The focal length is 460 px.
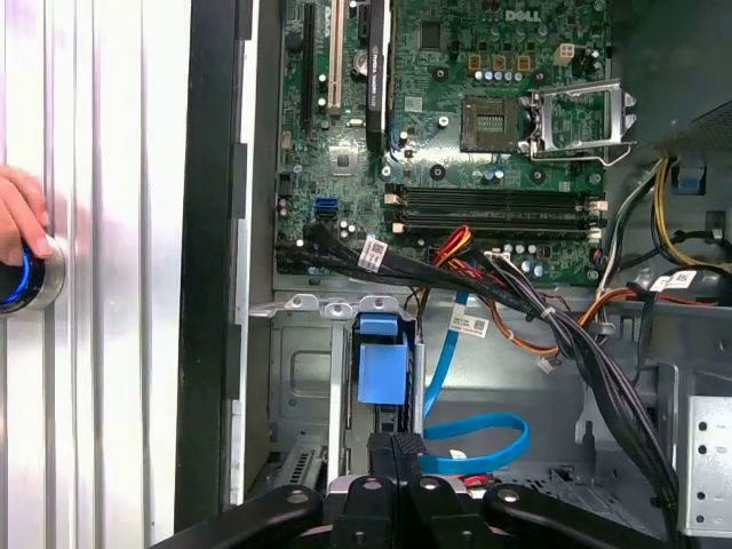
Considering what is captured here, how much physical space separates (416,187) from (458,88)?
8.1 cm

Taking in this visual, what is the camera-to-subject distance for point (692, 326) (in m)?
0.24

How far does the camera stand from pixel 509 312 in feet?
1.15

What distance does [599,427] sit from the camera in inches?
11.57

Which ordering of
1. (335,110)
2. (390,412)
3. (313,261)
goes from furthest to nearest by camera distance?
(335,110) → (313,261) → (390,412)

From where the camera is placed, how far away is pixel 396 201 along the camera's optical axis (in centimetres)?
32.4

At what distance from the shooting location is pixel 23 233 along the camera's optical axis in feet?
1.07

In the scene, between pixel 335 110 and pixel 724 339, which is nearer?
pixel 724 339

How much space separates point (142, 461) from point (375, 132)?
31.1 cm

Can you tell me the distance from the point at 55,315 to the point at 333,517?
352 millimetres

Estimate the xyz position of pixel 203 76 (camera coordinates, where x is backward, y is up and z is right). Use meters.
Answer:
(-0.185, 0.083, -0.066)

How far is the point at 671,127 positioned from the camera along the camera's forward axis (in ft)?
0.90

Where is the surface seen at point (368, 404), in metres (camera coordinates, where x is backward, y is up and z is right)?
(-0.205, -0.056, 0.003)

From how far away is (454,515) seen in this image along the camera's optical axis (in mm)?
99

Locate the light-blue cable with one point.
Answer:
(482, 462)

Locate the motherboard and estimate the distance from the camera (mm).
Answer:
(459,125), 340 mm

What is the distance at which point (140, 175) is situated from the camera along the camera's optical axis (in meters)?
0.36

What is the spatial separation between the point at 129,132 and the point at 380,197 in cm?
21.0

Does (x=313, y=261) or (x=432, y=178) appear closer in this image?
(x=313, y=261)
